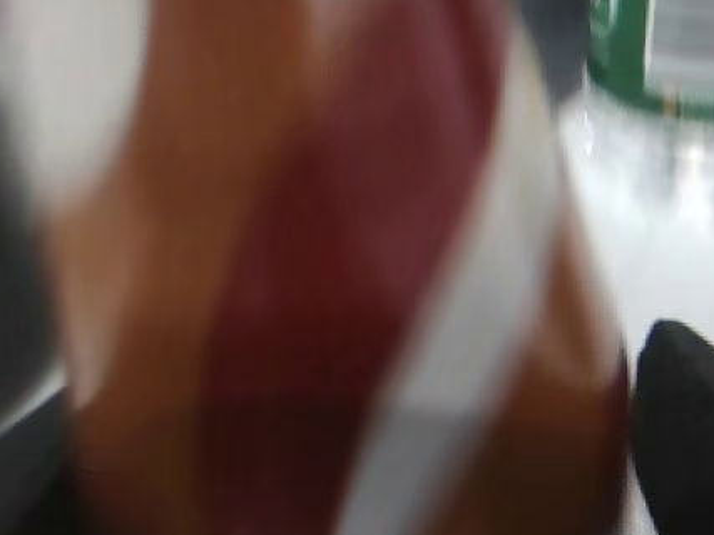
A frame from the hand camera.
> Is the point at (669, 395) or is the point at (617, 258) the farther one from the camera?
point at (617, 258)
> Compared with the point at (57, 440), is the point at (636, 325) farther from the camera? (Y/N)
Y
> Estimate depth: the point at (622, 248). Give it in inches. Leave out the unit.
7
